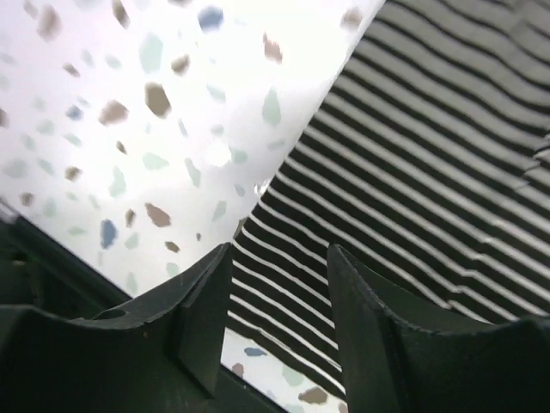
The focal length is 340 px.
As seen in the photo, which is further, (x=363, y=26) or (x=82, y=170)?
(x=82, y=170)

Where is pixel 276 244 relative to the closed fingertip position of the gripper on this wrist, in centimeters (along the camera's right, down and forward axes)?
(-0.2, 0.2, 5.5)

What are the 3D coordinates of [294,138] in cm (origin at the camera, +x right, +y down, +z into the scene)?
(0.7, -4.1, 19.2)

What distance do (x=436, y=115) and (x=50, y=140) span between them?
25.0cm

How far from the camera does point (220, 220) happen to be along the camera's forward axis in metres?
0.21

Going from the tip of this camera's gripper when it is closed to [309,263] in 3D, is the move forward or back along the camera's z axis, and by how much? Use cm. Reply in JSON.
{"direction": "forward", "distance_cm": 5.2}

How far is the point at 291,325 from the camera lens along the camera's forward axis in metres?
0.21

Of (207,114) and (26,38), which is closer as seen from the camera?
(207,114)

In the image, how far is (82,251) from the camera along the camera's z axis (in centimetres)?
24.3

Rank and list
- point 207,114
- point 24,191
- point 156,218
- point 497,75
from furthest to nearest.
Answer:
1. point 24,191
2. point 156,218
3. point 207,114
4. point 497,75

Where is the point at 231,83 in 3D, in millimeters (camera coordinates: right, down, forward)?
(-29, -75, 196)

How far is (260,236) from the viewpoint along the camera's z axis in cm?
20.6

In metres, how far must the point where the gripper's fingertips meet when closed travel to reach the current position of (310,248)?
0.05

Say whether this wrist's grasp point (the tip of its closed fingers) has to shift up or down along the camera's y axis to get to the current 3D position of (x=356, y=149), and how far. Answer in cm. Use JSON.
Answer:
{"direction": "up", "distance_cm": 5.2}

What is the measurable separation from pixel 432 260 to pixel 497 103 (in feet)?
0.28

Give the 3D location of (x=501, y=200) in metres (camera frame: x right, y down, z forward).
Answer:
(0.112, -0.006, 0.170)

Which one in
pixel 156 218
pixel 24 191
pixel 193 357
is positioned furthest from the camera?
pixel 24 191

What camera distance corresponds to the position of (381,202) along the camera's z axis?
0.18 meters

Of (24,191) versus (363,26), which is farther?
(24,191)

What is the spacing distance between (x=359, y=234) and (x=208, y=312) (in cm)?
11.1

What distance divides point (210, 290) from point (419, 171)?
127 mm

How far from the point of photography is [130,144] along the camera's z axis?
0.22m

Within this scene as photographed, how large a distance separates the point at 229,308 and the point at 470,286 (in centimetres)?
14.3

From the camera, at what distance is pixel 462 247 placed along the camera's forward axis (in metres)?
0.18

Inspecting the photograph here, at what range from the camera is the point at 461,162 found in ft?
0.56

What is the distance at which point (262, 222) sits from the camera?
204mm

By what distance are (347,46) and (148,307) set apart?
0.16m
